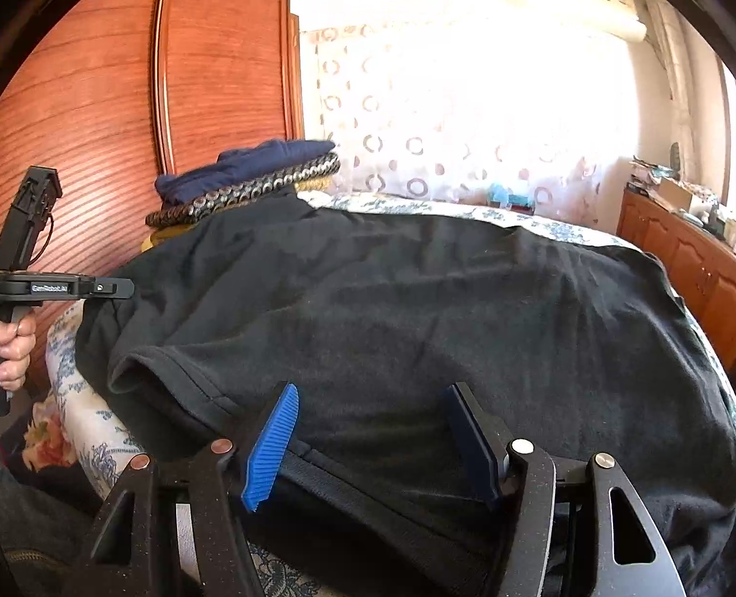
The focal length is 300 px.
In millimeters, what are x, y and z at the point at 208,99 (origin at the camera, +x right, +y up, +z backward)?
(-555, 699, -769)

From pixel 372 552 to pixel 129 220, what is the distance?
0.985m

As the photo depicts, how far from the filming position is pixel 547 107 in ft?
4.353

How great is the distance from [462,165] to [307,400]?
6.538 feet

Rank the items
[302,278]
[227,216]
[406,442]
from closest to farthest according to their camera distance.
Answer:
[406,442]
[302,278]
[227,216]

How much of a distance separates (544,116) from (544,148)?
213 millimetres

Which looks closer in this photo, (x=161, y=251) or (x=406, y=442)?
(x=406, y=442)

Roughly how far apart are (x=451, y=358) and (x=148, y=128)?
1.031 meters

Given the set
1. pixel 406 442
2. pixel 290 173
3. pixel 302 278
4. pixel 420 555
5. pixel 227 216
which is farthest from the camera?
pixel 290 173

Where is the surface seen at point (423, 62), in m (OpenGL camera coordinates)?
(0.344, 1.536, -1.487)

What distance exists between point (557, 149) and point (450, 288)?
1931mm

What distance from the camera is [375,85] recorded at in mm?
1681

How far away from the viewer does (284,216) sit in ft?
1.058

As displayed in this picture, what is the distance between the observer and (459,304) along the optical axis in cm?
16.0

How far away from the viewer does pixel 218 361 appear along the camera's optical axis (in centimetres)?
13.0

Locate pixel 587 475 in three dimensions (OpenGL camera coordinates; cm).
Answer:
(6.0, -4.8, -5.5)

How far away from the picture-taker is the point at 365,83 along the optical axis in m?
1.694

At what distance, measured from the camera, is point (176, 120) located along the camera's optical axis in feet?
2.254

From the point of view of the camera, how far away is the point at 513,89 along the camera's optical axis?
136.7 cm

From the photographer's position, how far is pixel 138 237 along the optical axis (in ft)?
2.345

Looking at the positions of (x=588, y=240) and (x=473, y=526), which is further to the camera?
(x=588, y=240)

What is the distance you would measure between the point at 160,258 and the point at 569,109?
2091mm

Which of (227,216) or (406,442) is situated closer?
(406,442)
